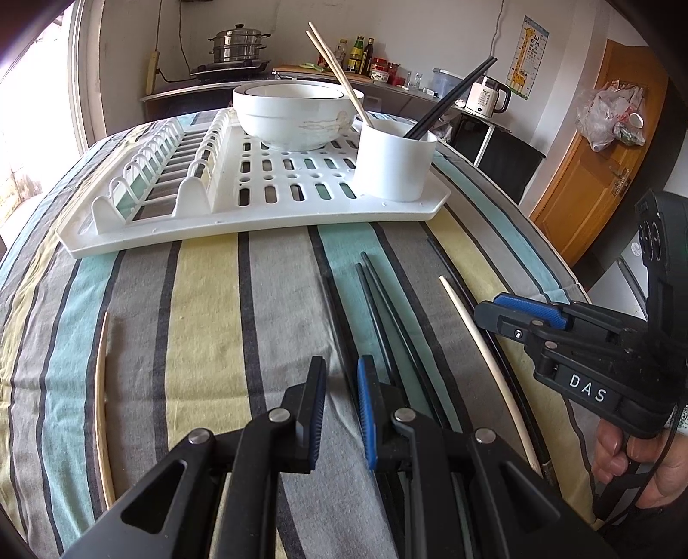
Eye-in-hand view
* **3D distance between the spot at <188, 157> and the spot at <129, 366>:** 25 centimeters
* **camera depth of the spot at <199, 101>:** 90 centimeters
* **d(the spot at <366, 287>, the spot at <265, 330>):** 7 centimeters
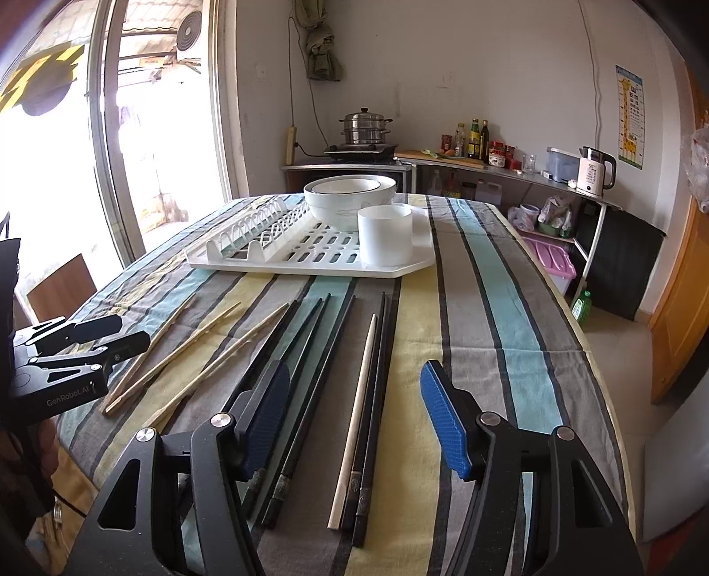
* **3D distance between the spot at <228, 88> and the spot at <405, 153>:** 96 centimeters
* **camera depth of the spot at <236, 88>:** 94 centimeters
* **d(the spot at <401, 252>, the spot at <263, 336>):** 18 centimeters
